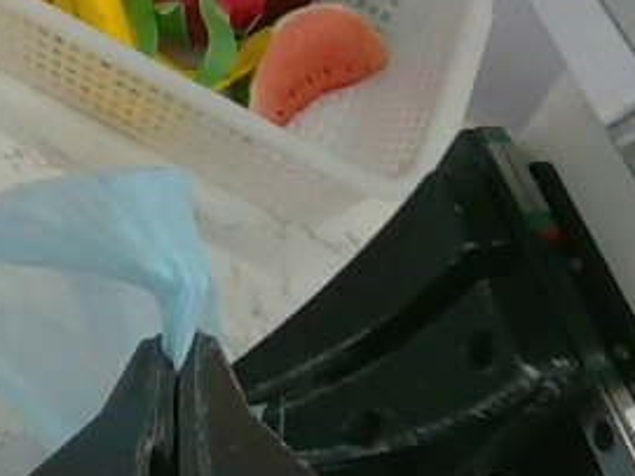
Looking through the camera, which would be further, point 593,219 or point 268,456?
point 593,219

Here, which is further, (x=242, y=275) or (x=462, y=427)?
(x=242, y=275)

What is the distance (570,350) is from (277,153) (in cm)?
36.8

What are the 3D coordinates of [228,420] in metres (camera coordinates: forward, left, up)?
(0.108, 0.011, -0.022)

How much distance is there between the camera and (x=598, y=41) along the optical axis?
6.03 inches

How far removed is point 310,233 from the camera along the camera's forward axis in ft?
2.044

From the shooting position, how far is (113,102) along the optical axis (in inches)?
22.18

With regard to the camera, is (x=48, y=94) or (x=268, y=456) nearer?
(x=268, y=456)

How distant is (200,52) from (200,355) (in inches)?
17.93

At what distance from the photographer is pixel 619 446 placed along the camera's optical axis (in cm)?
18.3

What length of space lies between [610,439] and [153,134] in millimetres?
440

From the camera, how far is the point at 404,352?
200mm

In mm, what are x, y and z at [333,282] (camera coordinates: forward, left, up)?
(211, -3, -10)

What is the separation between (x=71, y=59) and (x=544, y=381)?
425 mm

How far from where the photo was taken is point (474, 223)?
191 mm

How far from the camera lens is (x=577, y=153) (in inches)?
7.57

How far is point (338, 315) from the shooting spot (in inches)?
8.17
